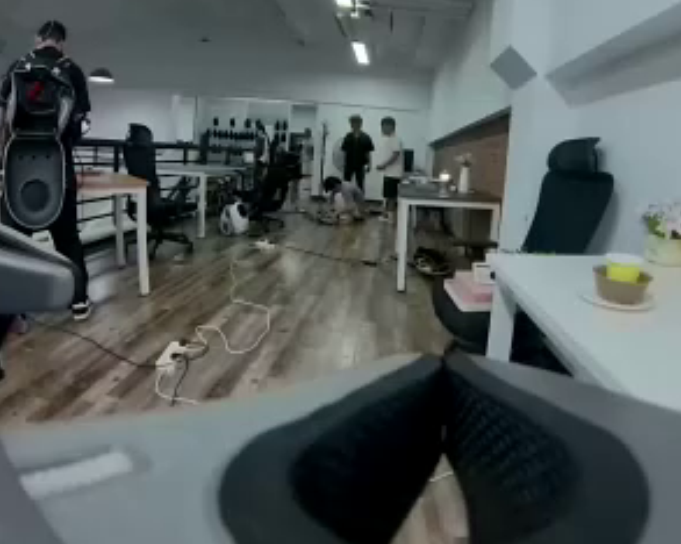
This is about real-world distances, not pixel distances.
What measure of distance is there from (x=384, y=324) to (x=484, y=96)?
80.14 inches

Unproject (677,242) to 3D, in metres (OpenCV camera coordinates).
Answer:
(0.875, -0.025, 0.662)

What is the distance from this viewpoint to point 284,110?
5246mm

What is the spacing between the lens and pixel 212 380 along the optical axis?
5.461 ft

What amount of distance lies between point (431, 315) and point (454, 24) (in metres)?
3.820

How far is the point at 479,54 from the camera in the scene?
2.618m

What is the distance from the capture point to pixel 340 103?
16.688 ft

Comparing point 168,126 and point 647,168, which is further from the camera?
point 168,126

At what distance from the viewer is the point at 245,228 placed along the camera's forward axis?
4.351m

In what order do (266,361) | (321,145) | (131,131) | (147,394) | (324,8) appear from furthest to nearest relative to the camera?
(321,145) → (324,8) → (131,131) → (266,361) → (147,394)

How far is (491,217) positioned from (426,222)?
2.309m

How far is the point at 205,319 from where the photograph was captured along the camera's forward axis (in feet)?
7.270

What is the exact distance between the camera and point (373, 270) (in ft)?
10.432

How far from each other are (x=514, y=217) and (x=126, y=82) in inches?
257.82

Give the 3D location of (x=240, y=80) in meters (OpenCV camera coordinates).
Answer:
(-1.732, -2.905, 5.171)

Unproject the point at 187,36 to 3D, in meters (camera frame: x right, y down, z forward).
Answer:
(-2.764, -3.618, 5.023)

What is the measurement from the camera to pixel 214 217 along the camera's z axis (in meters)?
4.869

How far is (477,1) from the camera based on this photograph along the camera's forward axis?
2.661 meters

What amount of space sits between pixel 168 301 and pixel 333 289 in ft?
3.761

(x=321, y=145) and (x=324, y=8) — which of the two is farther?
(x=321, y=145)

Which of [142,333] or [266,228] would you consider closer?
[142,333]

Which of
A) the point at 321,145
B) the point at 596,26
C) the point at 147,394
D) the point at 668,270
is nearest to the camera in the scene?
the point at 668,270

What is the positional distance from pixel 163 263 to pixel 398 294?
78.89 inches
